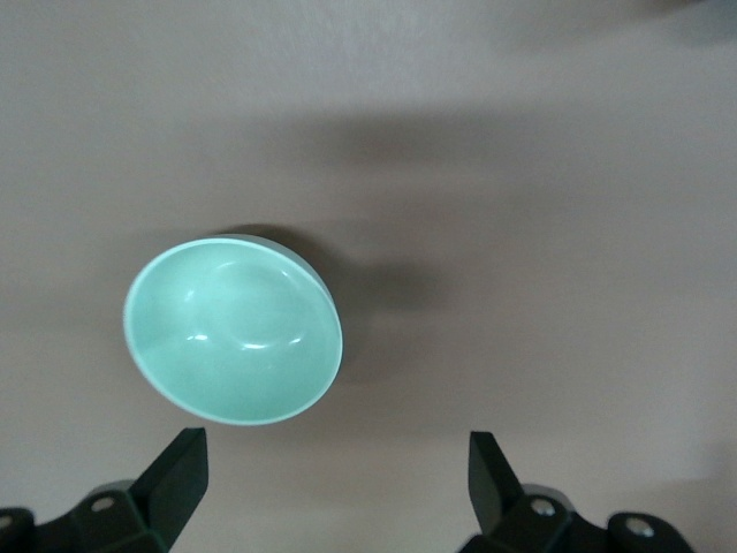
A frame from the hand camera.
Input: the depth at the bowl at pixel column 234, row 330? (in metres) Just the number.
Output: 0.322
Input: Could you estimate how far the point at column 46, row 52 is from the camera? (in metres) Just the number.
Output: 0.260
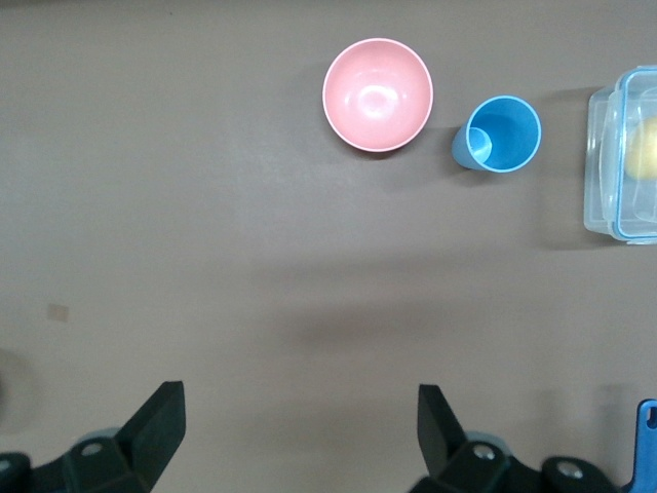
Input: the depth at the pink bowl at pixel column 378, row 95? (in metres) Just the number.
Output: 0.522
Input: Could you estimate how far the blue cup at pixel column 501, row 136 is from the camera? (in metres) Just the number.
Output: 0.506
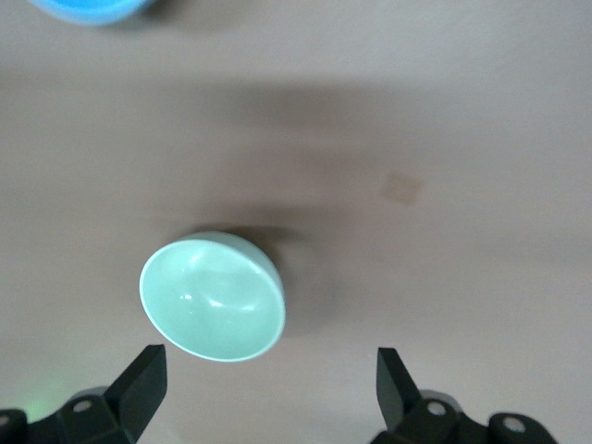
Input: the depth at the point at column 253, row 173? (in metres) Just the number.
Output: 0.316
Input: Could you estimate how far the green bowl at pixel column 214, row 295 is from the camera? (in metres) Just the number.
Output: 0.361
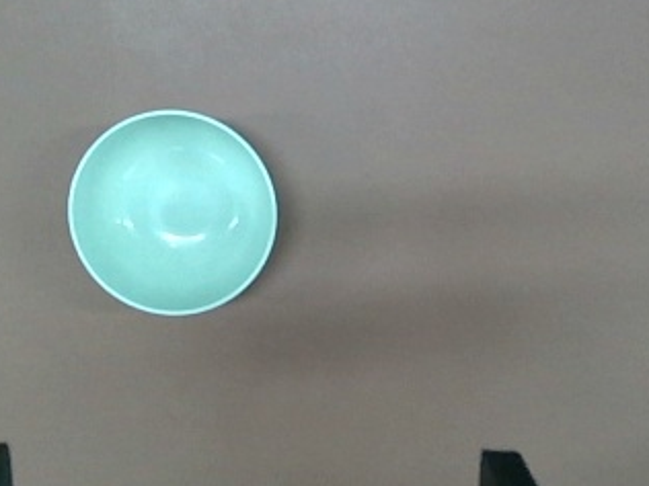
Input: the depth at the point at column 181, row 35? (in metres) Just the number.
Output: 0.535
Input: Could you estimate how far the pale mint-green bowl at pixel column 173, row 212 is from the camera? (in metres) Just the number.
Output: 0.551
